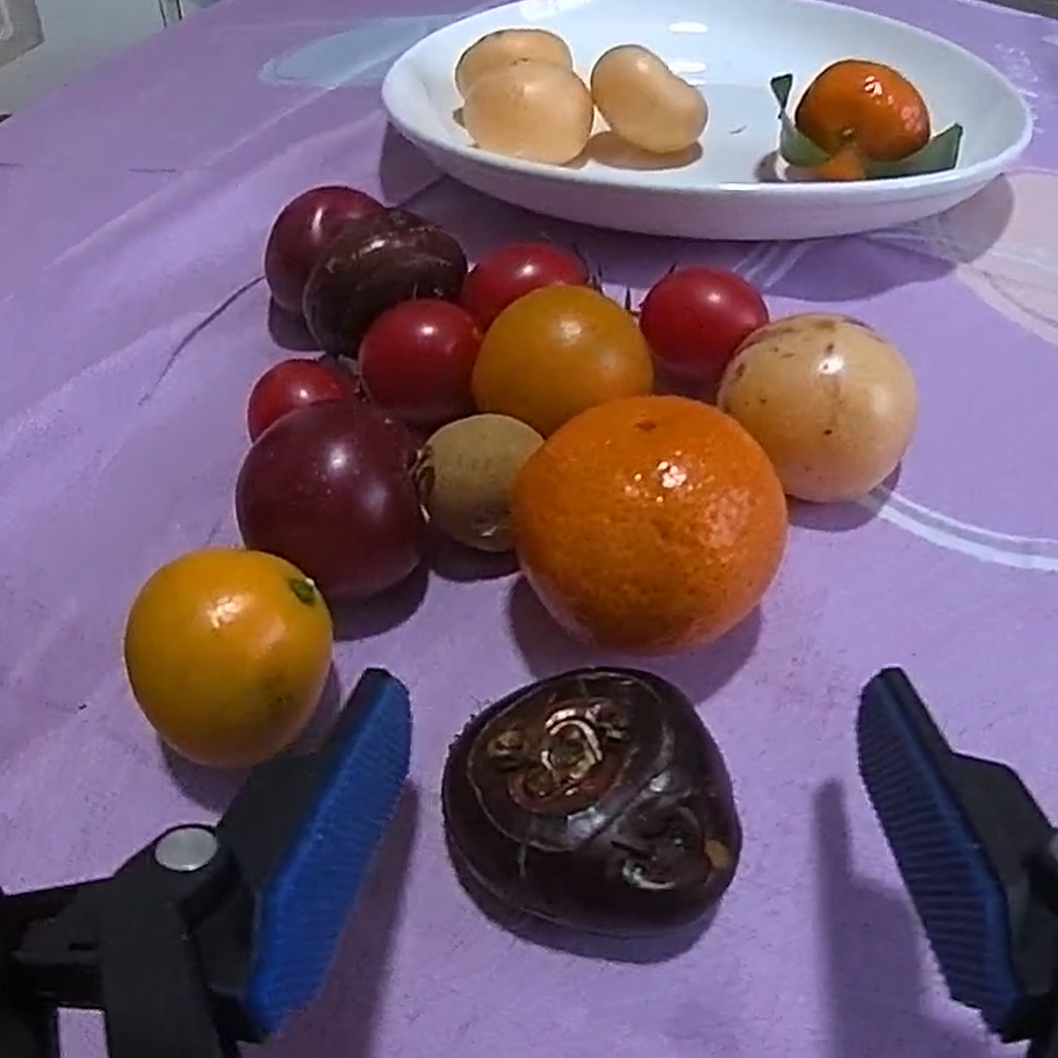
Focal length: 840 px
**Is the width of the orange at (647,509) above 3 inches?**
no

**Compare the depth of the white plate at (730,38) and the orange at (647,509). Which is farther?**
white plate

